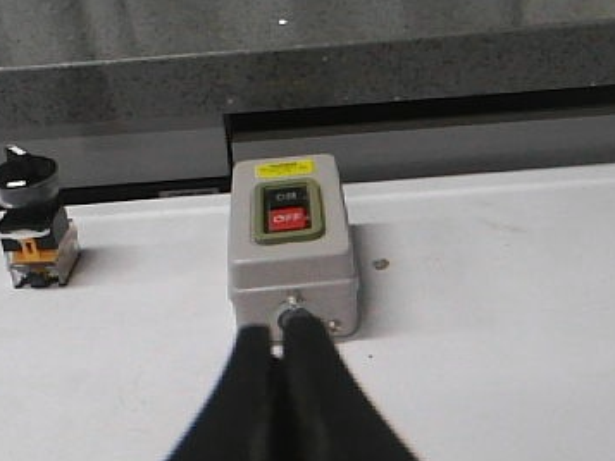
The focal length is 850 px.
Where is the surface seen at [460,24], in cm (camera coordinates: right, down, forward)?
(9.0, -12.1, 49.4)

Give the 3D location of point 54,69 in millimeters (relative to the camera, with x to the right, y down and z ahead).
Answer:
(-147, -94, 483)

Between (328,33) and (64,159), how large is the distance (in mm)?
184

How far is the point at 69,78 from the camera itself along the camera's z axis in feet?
1.594

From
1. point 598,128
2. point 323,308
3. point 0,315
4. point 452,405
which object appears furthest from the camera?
point 598,128

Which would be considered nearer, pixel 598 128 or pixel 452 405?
pixel 452 405

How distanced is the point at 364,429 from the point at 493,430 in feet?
0.925

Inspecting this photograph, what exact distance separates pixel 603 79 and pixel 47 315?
13.27 inches

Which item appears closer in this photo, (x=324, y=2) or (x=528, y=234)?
(x=528, y=234)

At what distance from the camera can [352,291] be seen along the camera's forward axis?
1.281 feet

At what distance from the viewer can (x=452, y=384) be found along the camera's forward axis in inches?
14.83

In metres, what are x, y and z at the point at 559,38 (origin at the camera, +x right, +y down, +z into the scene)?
(0.142, -0.109, 0.480)

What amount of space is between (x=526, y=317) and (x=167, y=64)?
9.45 inches

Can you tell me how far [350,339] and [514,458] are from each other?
96 mm

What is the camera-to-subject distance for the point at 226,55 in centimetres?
48.3

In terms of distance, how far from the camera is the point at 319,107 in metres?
0.526

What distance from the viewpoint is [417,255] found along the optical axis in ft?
1.522

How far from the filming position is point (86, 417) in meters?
0.375

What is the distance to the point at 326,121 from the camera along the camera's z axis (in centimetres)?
52.9

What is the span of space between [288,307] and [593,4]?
273mm

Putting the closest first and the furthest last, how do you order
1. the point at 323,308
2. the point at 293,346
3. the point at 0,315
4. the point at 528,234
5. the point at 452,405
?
the point at 293,346 → the point at 452,405 → the point at 323,308 → the point at 0,315 → the point at 528,234

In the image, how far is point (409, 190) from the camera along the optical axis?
0.525 m

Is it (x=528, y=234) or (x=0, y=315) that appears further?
(x=528, y=234)
